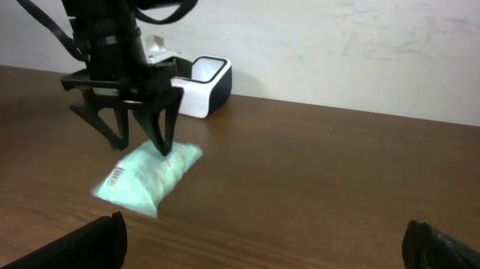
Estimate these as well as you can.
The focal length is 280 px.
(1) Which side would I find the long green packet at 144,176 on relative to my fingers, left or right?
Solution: left
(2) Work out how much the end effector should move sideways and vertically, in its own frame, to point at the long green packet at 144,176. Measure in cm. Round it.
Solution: 13 left; 11 down
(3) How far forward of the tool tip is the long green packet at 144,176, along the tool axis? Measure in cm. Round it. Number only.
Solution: 20
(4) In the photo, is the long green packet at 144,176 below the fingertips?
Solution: no
